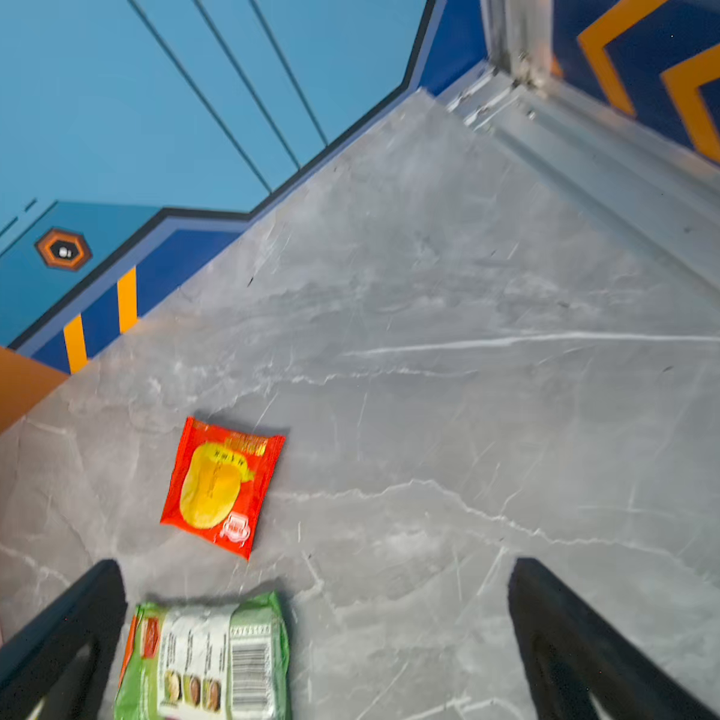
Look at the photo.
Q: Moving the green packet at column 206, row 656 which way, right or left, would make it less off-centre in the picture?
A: Right.
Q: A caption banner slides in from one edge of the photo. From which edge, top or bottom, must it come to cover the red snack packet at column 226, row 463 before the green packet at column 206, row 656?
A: Top.
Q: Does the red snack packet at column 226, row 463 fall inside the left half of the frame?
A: Yes.
